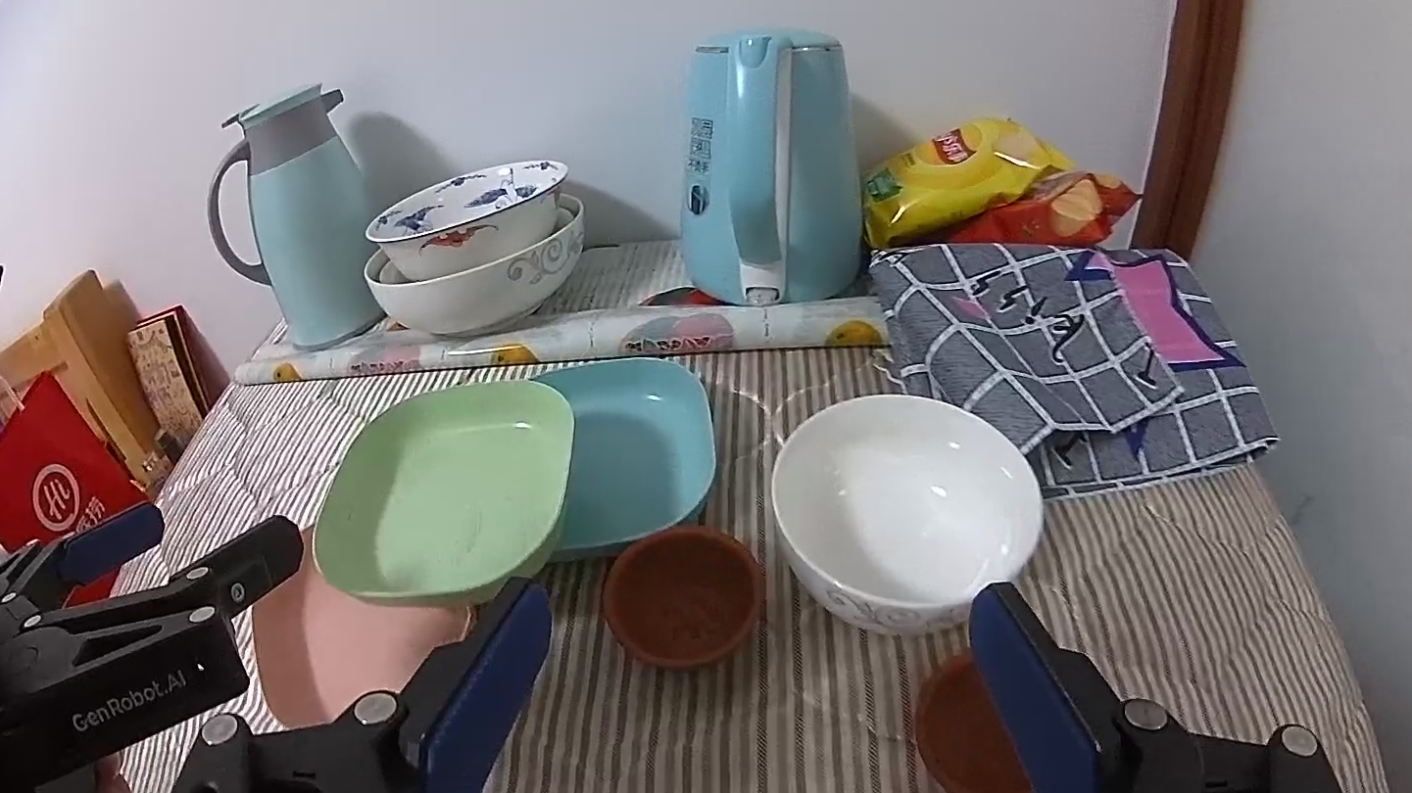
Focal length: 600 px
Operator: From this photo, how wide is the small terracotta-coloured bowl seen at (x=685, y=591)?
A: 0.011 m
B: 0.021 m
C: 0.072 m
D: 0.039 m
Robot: C
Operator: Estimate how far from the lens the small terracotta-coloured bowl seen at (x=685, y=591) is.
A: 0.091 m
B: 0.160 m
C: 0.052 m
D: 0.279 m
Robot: D
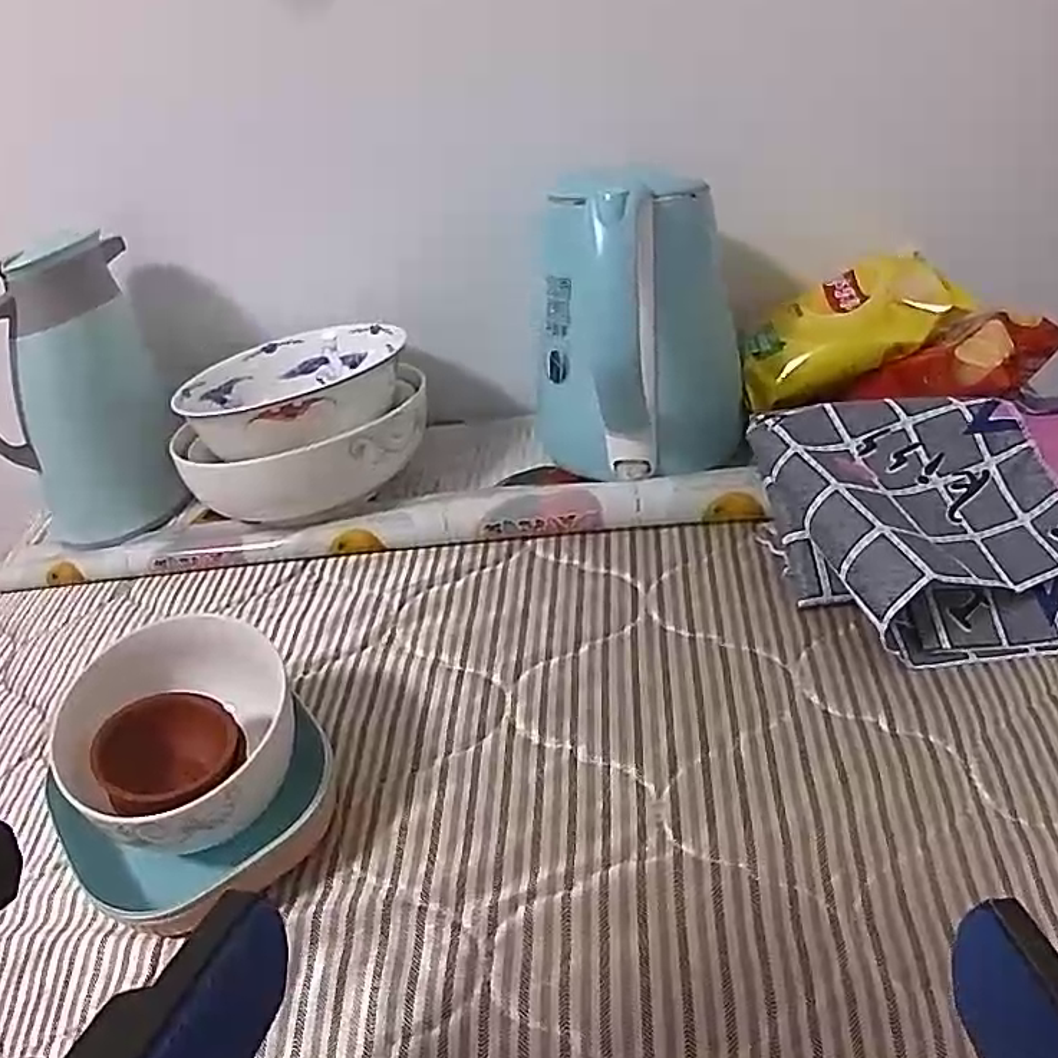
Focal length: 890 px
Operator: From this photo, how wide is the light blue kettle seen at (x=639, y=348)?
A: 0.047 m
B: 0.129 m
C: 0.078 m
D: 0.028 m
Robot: B
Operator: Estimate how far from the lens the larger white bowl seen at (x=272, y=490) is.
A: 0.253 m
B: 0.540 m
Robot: B
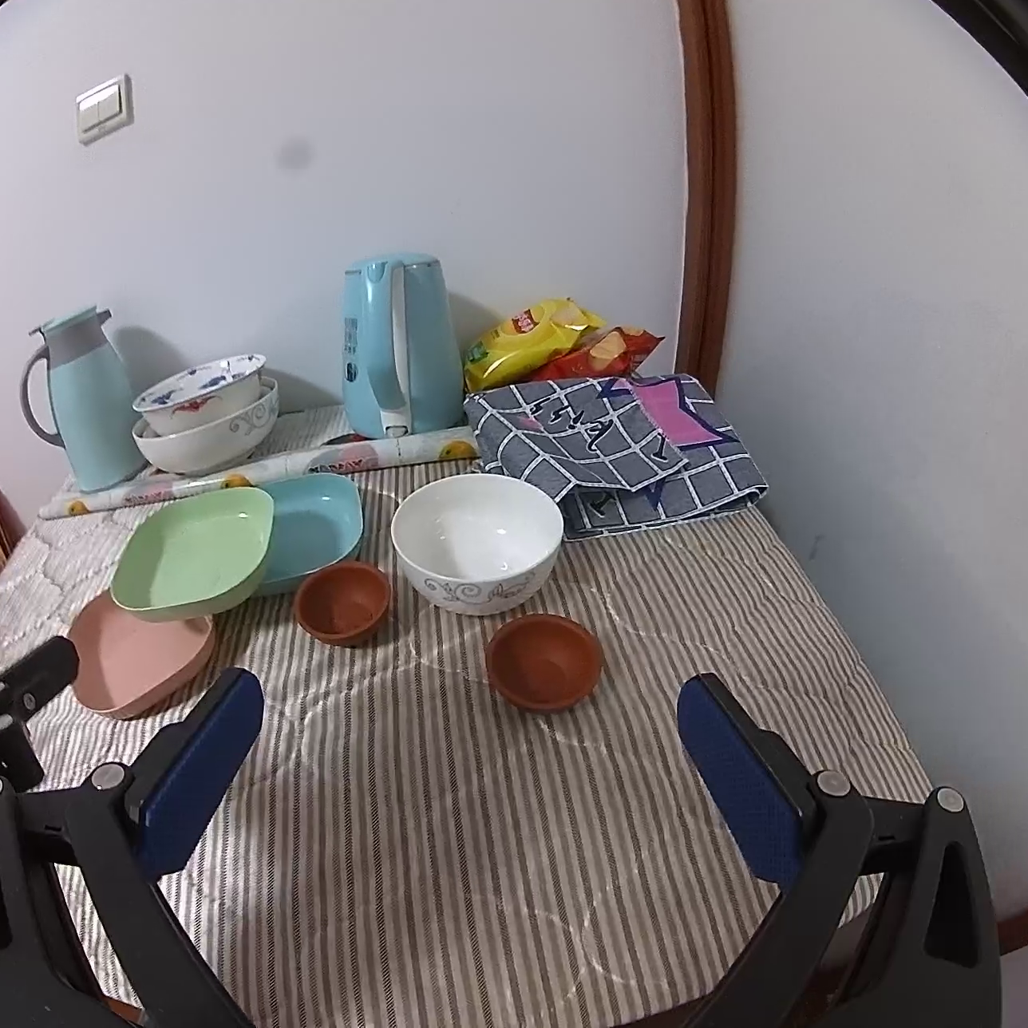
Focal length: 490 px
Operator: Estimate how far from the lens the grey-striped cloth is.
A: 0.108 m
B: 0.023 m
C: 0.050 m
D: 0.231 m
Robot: D
